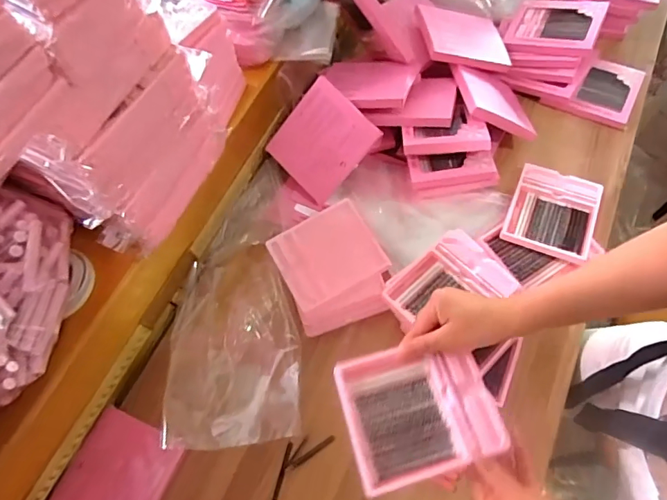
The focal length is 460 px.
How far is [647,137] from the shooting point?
5.897 ft

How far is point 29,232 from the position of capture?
0.568 m

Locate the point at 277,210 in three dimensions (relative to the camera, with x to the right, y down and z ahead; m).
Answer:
(-0.096, -0.068, 0.814)

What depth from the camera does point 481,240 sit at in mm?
760

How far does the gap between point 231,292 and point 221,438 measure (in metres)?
0.229

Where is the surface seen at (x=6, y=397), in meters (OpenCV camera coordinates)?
(-0.373, 0.169, 0.561)

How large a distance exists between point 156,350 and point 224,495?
9.73 inches

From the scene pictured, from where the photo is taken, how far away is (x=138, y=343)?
2.349 feet

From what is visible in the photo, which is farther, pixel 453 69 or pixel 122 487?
pixel 453 69

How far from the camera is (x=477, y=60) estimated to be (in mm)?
833

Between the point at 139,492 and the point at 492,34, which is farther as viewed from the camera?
the point at 492,34

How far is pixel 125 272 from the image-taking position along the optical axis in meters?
0.689

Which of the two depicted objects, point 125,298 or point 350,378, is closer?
point 350,378

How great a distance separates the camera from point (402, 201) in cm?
79.4

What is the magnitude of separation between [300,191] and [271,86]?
0.182m

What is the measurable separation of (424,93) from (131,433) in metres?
0.720

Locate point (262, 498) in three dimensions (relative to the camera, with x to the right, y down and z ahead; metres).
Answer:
(-0.099, 0.348, 0.661)

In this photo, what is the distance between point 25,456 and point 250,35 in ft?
2.194

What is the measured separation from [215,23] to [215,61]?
0.056m

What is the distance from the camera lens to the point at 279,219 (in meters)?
0.809

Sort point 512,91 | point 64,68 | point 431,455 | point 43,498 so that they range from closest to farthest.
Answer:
point 64,68 < point 431,455 < point 43,498 < point 512,91

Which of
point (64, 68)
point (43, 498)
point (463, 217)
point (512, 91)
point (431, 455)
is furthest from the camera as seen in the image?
point (512, 91)

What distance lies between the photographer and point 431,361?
522 millimetres
